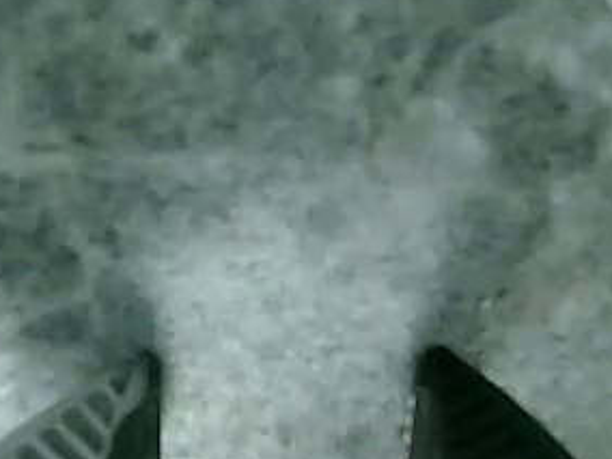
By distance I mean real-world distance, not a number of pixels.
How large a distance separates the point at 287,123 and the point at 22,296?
40 millimetres

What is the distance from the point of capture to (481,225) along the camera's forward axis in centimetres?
12.7

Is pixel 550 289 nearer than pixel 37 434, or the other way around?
pixel 37 434

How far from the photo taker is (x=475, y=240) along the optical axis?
0.423ft

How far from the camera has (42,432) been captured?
107 millimetres

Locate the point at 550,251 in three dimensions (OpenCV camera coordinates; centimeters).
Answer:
(3.2, 0.3, 13.2)

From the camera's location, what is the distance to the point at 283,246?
0.124 m

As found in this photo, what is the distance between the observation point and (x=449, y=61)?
0.358 feet

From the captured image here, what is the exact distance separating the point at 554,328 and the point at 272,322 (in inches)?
1.63

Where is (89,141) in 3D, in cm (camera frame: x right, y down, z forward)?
(-2.4, -1.0, 10.8)

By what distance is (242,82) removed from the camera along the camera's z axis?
0.107 m

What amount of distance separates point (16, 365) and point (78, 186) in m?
0.028

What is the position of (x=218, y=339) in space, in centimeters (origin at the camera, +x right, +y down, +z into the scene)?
(-1.2, 1.5, 13.4)

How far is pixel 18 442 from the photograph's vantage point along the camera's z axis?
0.344ft

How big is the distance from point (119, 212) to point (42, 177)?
0.41 inches

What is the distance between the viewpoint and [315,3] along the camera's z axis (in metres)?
0.102

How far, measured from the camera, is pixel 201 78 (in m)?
0.105

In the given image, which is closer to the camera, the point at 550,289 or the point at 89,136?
the point at 89,136

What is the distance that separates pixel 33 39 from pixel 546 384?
0.310 feet

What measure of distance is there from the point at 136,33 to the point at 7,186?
0.082 feet

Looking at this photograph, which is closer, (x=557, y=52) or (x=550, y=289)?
(x=557, y=52)
